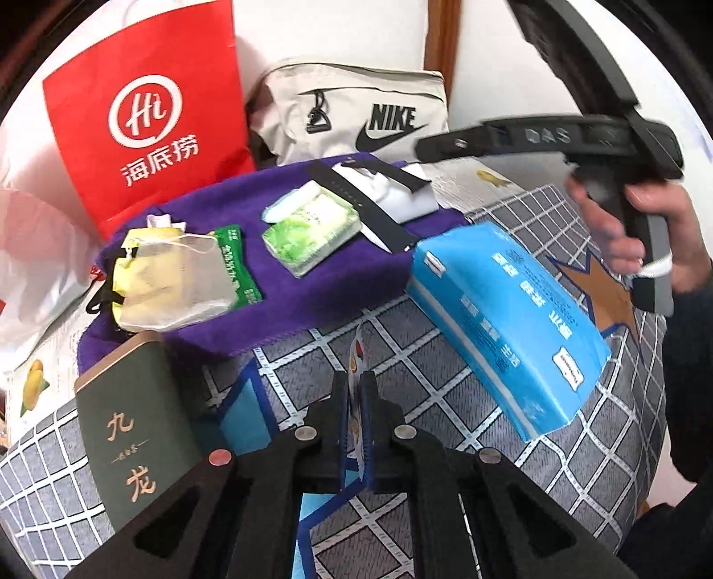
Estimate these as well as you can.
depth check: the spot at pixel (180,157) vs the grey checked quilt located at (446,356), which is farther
The spot at pixel (180,157)
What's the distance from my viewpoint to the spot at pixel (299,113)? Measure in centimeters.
Around 29.0 centimeters
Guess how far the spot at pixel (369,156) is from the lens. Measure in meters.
Around 0.327 meters
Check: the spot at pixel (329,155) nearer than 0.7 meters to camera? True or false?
True
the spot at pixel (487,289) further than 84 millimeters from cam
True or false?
True
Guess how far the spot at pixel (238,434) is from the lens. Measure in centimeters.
Around 15.3 centimeters
